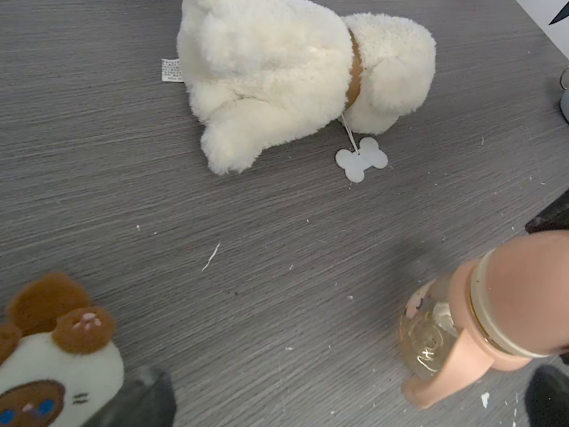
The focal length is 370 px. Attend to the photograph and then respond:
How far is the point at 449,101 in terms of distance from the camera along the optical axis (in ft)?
1.46

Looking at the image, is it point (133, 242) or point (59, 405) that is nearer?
point (59, 405)

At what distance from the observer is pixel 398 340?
28.9cm

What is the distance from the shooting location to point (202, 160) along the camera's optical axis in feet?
1.09

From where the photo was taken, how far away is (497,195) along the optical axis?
387 mm

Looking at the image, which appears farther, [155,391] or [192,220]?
[192,220]

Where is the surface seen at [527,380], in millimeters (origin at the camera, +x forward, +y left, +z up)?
(301, -207, -133)

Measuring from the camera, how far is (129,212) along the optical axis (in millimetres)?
301

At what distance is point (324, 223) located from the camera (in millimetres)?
329

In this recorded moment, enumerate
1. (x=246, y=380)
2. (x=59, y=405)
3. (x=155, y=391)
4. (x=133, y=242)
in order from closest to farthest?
(x=155, y=391), (x=59, y=405), (x=246, y=380), (x=133, y=242)

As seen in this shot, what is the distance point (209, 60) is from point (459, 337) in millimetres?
219

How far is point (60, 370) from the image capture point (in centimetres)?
21.8

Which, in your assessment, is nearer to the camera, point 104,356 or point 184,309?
point 104,356

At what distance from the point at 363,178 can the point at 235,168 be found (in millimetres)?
129

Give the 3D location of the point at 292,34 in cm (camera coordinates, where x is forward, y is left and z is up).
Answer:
(26.4, -0.7, 12.2)

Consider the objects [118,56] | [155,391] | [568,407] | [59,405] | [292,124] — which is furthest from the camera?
[118,56]

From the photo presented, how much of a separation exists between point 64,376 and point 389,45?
1.002 feet

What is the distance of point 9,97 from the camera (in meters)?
0.33

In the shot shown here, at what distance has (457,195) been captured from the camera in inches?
14.75

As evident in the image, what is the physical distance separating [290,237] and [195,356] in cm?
10.6

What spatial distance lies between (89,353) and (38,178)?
140 millimetres

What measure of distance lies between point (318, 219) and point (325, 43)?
13.9 cm

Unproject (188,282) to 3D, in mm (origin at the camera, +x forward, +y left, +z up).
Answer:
(286, 65, -45)
